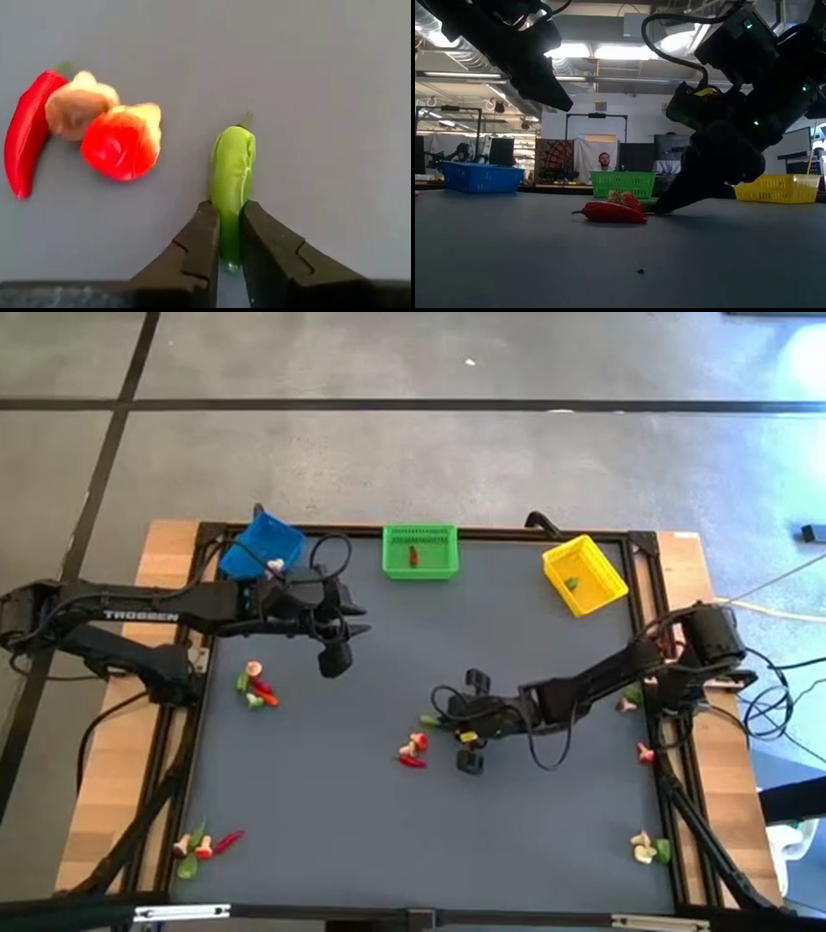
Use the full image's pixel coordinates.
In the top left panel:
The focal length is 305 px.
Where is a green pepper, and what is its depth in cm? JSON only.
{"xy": [231, 173], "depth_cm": 11.2}
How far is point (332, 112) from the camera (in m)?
0.133
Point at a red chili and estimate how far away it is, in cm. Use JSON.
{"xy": [28, 131], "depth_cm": 11.5}
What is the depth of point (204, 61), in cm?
14.7
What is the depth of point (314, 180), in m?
0.119
